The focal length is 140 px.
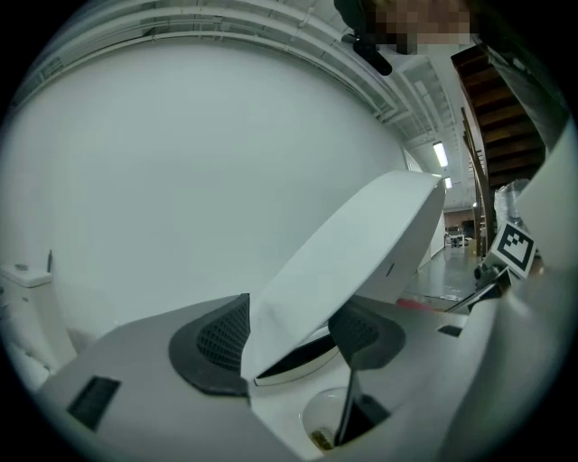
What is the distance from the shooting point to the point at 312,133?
0.793 metres

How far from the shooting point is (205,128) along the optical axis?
507 mm

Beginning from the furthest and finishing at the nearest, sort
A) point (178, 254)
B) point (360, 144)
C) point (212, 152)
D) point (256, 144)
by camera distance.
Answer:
point (360, 144), point (256, 144), point (212, 152), point (178, 254)

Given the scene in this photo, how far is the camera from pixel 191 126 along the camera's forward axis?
47.7 cm

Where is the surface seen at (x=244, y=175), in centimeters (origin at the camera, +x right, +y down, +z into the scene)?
(-20.9, -25.3, 58.3)

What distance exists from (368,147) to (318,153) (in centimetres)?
73.5

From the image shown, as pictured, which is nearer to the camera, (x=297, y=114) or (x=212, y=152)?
(x=212, y=152)

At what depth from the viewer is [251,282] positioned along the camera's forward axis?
56.1 centimetres

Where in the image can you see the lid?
(343, 262)

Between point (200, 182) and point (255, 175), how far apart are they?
0.814 ft

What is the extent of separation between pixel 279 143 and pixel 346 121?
853 millimetres

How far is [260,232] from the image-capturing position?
598 mm

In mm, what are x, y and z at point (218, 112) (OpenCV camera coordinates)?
(-380, -628, 535)

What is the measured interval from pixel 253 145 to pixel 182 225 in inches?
19.61

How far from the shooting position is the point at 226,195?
21.43 inches

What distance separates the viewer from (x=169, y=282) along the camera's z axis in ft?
1.361

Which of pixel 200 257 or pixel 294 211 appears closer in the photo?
pixel 200 257

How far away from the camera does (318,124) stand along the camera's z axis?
833 millimetres
